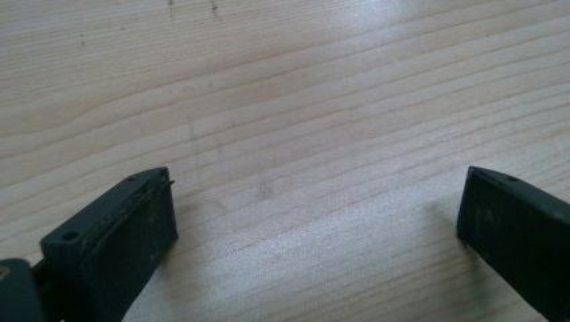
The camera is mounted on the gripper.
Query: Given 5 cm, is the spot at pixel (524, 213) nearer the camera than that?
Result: No
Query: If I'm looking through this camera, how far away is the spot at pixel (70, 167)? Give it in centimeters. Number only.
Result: 11
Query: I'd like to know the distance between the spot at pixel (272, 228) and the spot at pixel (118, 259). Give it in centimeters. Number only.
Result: 5
